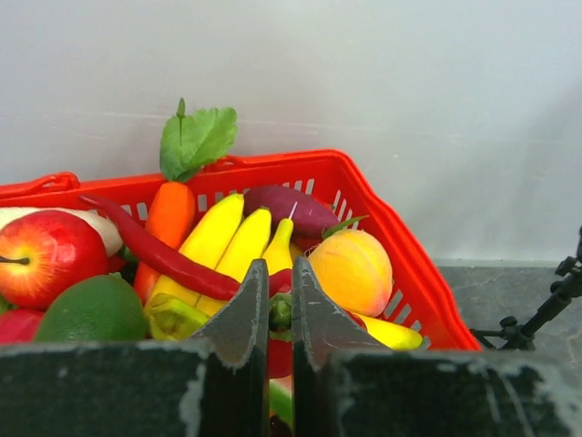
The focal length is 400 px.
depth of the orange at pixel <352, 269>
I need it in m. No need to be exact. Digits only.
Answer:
0.34
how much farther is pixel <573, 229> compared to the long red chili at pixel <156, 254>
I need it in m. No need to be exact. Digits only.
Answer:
0.35
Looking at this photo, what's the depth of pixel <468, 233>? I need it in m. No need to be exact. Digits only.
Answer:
0.67
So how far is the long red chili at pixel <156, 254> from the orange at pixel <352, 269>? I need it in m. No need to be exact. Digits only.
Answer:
0.16
